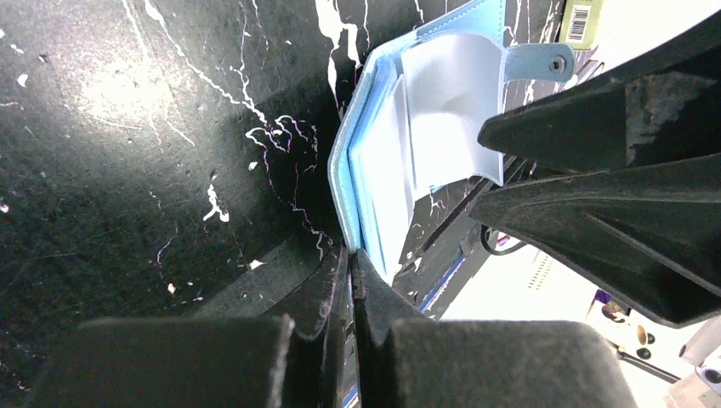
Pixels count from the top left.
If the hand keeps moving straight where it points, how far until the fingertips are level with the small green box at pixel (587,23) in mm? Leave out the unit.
266
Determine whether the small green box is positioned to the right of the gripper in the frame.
yes
